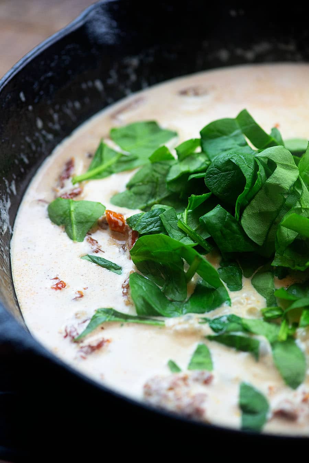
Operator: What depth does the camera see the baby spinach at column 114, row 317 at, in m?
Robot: The baby spinach at column 114, row 317 sits about 0.329 m away.
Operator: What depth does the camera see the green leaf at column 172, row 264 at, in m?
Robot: The green leaf at column 172, row 264 sits about 0.327 m away.
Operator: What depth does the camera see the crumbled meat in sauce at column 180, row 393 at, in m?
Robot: The crumbled meat in sauce at column 180, row 393 sits about 0.298 m away.
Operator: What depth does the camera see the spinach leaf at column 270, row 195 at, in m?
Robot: The spinach leaf at column 270, row 195 sits about 0.328 m away.
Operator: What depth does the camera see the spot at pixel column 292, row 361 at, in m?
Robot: The spot at pixel column 292, row 361 sits about 0.303 m away.
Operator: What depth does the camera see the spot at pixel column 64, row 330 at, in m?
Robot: The spot at pixel column 64, row 330 sits about 0.331 m away.
